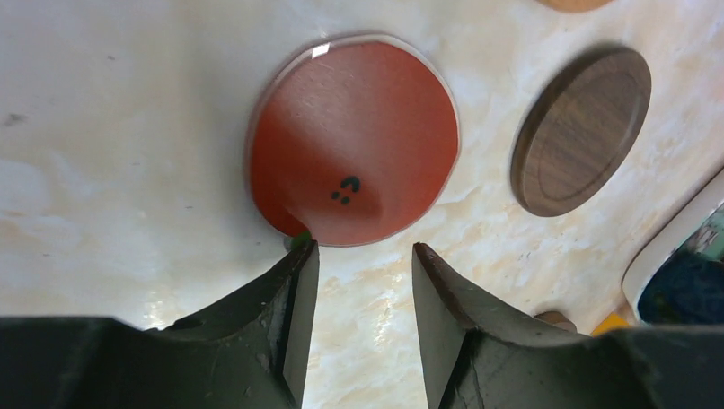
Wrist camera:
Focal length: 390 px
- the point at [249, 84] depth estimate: 11.3 cm
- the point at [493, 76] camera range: 15.4 cm
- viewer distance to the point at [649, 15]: 18.0 cm
